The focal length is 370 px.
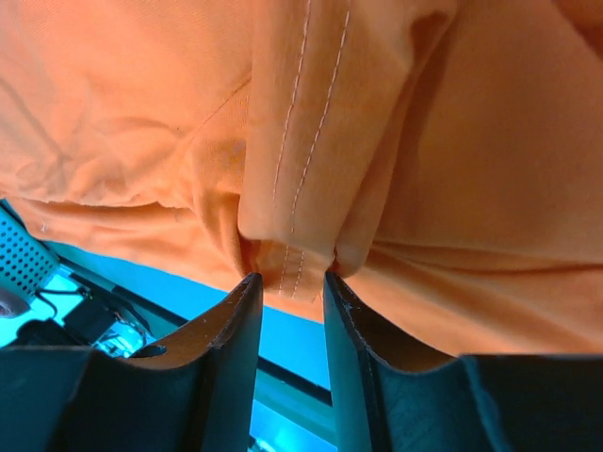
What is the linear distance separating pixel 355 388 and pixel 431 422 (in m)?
0.032

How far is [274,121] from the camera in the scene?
90 millimetres

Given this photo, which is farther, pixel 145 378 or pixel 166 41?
pixel 166 41

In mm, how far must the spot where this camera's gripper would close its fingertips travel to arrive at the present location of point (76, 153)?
157

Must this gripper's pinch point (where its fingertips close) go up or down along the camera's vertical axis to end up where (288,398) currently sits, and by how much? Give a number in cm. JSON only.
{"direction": "down", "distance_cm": 15.9}

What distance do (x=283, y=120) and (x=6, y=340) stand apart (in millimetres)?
679

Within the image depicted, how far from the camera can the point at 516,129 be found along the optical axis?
7.3 cm

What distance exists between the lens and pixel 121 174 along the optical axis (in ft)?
0.596

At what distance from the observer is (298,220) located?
0.115 m

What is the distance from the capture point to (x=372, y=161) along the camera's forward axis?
0.313 ft

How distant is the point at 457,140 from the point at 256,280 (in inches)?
3.21

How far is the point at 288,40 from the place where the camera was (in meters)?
0.073

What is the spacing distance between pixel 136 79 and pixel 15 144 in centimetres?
22.2

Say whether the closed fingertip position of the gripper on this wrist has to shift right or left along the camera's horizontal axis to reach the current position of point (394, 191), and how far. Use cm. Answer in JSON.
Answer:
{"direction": "right", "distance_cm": 2.9}

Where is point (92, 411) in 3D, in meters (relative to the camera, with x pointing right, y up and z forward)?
(-0.019, -0.016, 0.032)

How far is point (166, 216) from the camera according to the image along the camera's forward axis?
0.695ft

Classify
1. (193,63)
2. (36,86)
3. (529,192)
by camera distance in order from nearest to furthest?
(529,192) < (193,63) < (36,86)

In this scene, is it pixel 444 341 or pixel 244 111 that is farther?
pixel 444 341

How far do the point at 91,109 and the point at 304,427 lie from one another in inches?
16.07

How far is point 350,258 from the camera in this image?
0.125m

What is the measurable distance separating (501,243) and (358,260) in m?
0.046

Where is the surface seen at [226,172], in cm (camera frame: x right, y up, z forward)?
(-2.5, 1.9, 12.3)

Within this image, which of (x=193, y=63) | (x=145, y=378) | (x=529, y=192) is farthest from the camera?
(x=193, y=63)

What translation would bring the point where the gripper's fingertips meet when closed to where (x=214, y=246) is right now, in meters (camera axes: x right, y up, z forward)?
(-0.033, 0.013, 0.006)

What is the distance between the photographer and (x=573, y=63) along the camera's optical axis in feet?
0.196

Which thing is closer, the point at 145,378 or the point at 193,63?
the point at 145,378

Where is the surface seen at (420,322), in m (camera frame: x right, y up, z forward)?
(0.049, -0.039, 0.152)
